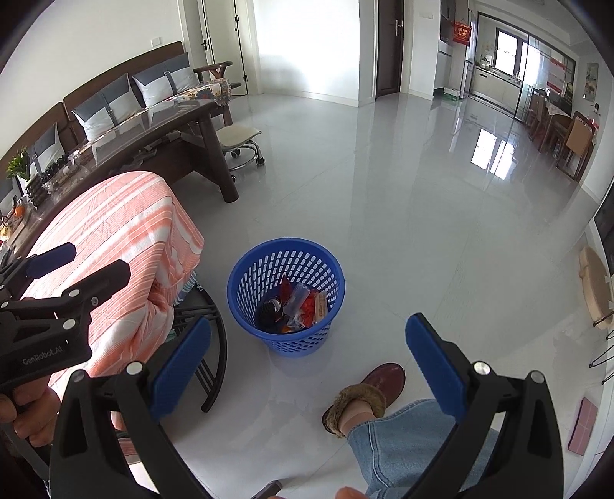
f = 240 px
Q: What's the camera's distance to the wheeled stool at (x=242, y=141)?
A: 104.1 centimeters
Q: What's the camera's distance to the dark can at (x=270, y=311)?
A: 65.5 centimeters
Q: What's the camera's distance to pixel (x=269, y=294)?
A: 68.0 centimeters
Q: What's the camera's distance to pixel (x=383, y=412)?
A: 44.3 centimeters
